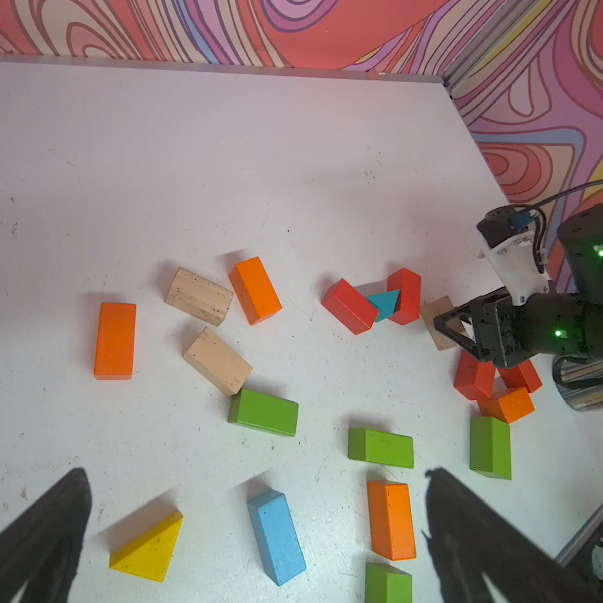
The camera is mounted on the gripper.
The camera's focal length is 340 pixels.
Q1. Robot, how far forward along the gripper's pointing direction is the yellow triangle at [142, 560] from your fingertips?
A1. 3.1 in.

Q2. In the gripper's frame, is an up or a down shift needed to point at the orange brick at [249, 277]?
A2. Down.

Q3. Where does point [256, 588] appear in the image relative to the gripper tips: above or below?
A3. Below.

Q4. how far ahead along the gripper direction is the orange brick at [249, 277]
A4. 10.4 in.

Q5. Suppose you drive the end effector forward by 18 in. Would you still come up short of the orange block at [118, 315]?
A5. No.

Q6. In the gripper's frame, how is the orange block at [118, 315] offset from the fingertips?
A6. 4.6 in to the left, 2.3 in down and 7.6 in forward.

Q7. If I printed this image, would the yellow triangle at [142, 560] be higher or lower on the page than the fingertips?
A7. Lower.

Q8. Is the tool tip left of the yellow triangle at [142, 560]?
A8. No.

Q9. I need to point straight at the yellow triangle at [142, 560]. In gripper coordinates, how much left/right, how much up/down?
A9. 3.2 in to the left and 7.4 in down.

